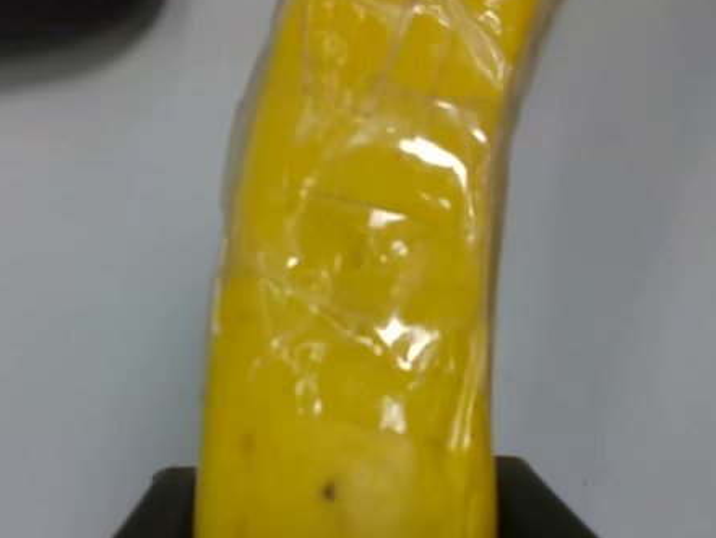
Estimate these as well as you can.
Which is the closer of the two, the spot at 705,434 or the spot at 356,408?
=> The spot at 356,408.
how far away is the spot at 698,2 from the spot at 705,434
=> 13.1 centimeters.
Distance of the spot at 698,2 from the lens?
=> 30.6 centimeters.
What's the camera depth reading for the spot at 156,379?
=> 33.5 centimeters.
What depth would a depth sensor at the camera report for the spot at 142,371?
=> 33.6 centimeters.
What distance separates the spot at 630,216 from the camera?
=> 31.2 centimeters.
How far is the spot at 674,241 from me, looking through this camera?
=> 31.0 centimeters.
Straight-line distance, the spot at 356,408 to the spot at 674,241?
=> 23.7 centimeters.
